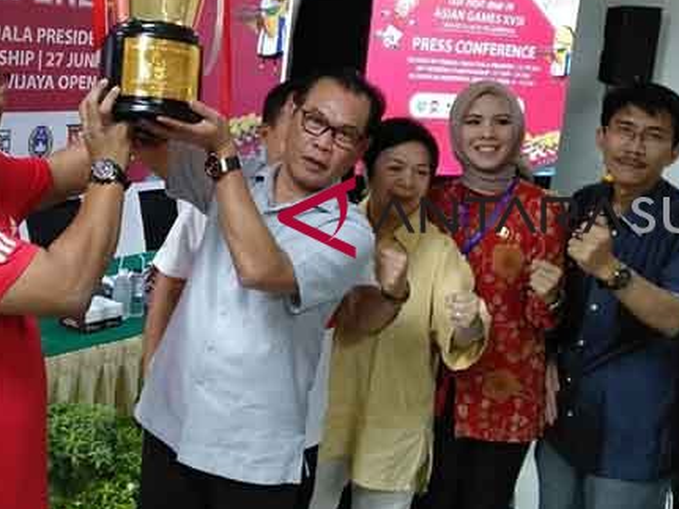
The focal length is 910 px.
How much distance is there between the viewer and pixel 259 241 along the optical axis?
143 centimetres

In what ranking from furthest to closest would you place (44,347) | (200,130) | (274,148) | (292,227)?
1. (44,347)
2. (274,148)
3. (292,227)
4. (200,130)

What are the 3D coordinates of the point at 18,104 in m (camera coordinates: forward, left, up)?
(3.45, 1.27, 0.59)

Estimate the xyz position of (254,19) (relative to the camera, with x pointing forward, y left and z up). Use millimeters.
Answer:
(4530, 431, 1190)

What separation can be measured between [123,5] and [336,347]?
100cm

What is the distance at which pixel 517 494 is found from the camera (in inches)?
144

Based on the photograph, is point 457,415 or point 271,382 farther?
point 457,415

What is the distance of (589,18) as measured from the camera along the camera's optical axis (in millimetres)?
7733

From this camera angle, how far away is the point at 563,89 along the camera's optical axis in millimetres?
6334

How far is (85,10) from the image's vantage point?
3.63 meters

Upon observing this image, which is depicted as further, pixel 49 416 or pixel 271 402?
pixel 49 416

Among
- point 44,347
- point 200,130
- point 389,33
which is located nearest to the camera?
point 200,130

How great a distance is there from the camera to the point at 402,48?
5.37 m

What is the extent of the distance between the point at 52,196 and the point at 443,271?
93cm

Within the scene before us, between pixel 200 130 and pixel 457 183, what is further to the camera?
pixel 457 183

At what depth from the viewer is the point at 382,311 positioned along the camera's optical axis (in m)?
1.92

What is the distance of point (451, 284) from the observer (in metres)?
2.06

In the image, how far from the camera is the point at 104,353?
278 cm

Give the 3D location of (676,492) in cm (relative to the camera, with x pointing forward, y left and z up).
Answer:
(212, -74, -53)

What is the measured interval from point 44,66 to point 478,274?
2.20 m

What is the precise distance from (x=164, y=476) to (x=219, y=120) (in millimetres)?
699

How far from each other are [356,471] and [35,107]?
2.16 meters

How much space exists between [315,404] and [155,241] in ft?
6.12
